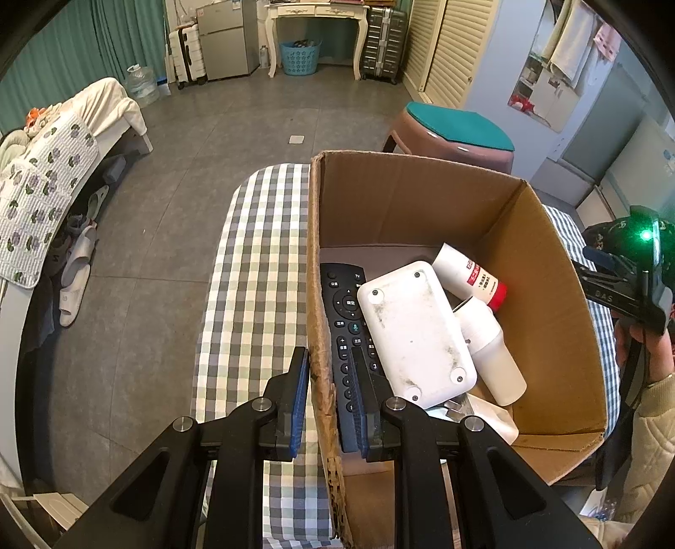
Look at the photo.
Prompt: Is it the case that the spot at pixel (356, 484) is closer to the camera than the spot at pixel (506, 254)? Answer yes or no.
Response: Yes

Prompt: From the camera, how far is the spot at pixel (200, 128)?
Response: About 121.7 cm

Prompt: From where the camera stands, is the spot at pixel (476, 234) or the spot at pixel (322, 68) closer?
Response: The spot at pixel (476, 234)

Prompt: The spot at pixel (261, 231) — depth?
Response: About 25.9 cm

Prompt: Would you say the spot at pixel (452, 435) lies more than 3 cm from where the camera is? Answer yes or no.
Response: Yes

